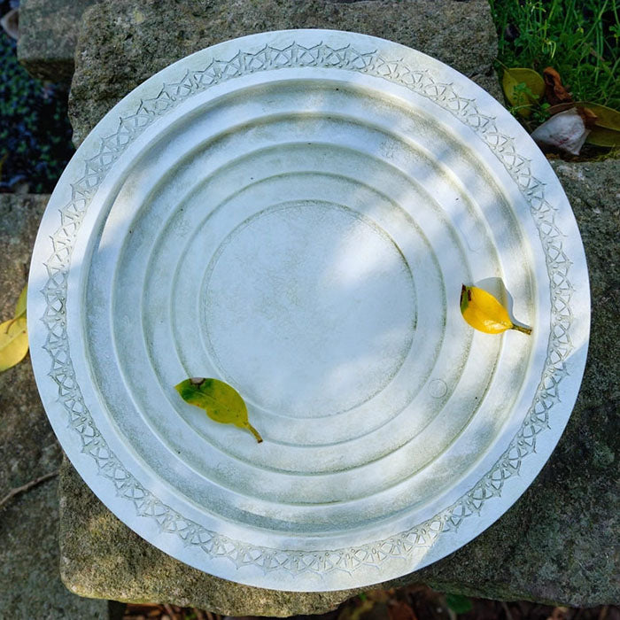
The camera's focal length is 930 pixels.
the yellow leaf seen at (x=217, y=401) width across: 0.026 m
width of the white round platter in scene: 0.403 m
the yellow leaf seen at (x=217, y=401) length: 0.070 m
